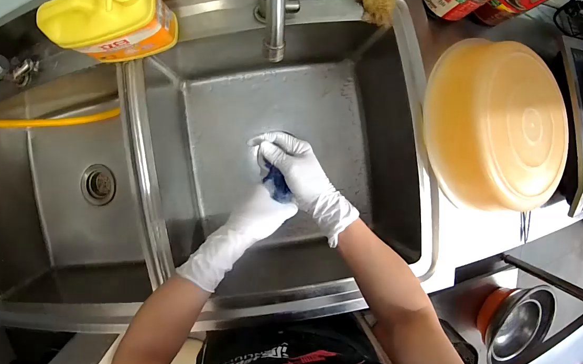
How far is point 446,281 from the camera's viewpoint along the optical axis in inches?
22.37

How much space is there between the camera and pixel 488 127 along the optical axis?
1.399 ft

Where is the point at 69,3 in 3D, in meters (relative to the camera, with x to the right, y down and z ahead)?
(-0.251, -0.213, 0.266)

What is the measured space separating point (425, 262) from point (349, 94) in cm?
44.8

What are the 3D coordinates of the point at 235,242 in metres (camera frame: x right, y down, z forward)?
(-0.069, 0.075, 0.386)

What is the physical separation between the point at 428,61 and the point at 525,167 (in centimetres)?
27.5

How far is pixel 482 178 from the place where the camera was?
453 millimetres

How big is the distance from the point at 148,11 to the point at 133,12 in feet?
0.064

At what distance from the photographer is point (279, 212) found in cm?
43.4

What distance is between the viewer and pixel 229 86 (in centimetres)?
76.5

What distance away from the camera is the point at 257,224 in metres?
0.412

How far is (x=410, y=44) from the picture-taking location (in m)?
0.517

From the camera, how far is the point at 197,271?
0.366 meters

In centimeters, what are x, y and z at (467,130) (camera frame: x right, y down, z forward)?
(27.0, -7.8, 43.5)

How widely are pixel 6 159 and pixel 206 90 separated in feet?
1.941

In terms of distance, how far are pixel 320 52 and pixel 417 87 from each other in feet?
0.947

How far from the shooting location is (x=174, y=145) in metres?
0.694
